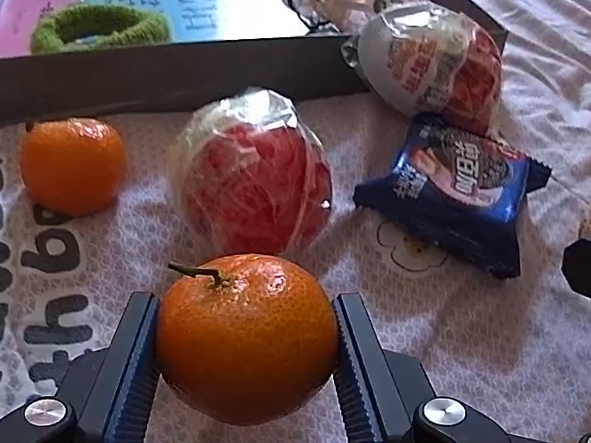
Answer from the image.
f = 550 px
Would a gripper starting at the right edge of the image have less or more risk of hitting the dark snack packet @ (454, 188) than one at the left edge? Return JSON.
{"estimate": "more"}

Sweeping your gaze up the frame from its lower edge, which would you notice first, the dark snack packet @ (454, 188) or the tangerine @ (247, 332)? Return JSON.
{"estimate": "the tangerine"}

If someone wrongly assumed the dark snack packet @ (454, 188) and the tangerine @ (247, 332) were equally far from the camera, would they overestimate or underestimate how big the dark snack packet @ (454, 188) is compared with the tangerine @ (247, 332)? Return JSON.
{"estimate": "underestimate"}

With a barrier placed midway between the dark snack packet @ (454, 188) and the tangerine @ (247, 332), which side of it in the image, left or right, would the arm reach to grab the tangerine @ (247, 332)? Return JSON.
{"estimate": "left"}

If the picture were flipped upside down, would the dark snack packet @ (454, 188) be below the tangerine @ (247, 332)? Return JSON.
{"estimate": "yes"}

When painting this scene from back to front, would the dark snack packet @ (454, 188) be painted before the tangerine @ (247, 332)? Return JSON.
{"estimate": "yes"}

